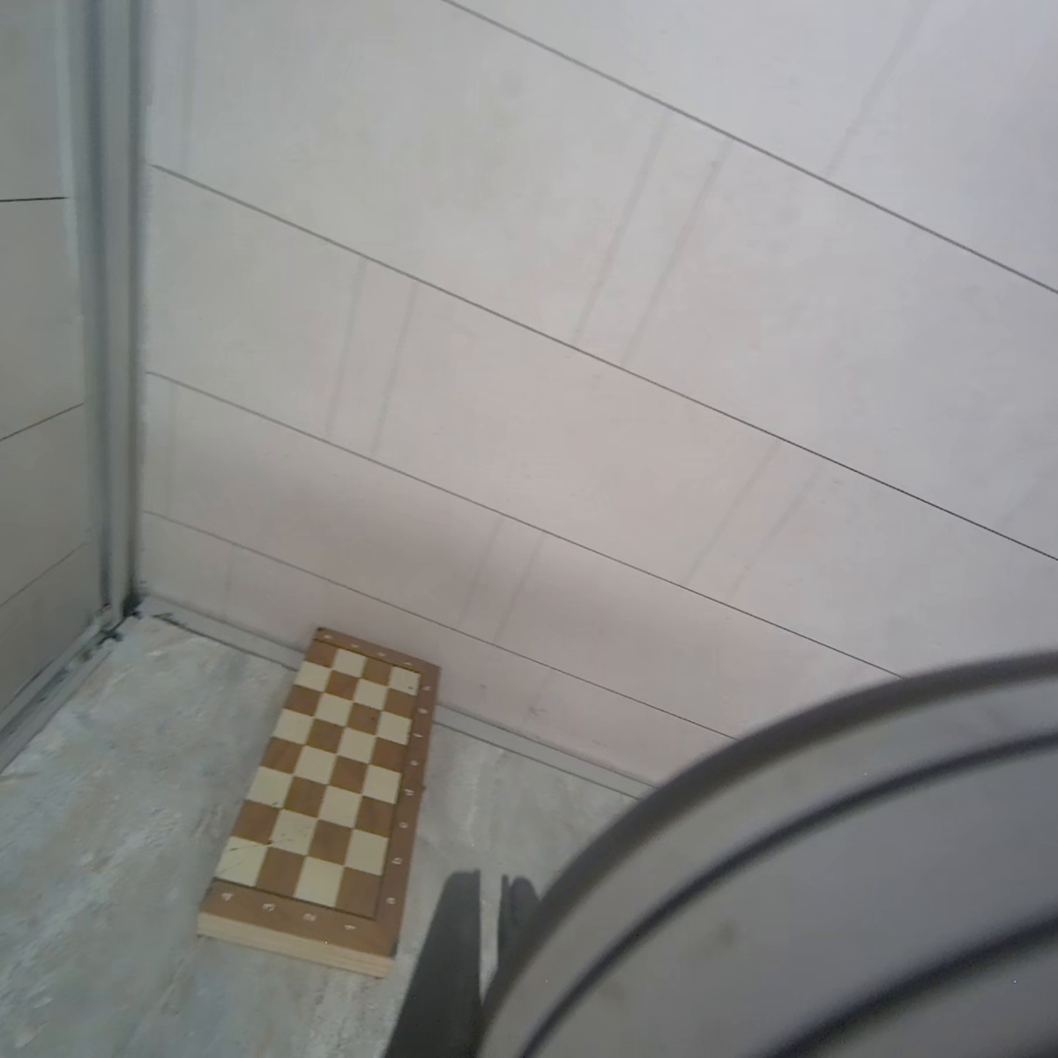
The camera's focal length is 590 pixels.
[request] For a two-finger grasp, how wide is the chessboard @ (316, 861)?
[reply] 4.7 inches
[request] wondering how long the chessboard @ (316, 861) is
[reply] 9.2 inches
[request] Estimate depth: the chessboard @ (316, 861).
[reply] 15.3 inches
